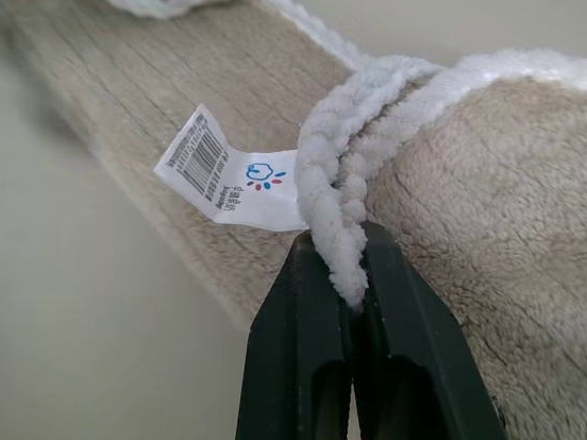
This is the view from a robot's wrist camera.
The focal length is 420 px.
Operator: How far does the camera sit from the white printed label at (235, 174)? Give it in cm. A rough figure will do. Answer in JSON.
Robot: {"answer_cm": 12}
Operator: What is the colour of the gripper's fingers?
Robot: Black
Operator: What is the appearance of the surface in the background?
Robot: A plain, pale grey surface
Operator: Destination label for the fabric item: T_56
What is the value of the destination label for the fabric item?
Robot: The destination label for the fabric item is T_56.
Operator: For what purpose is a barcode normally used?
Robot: Identifying a product by scanning
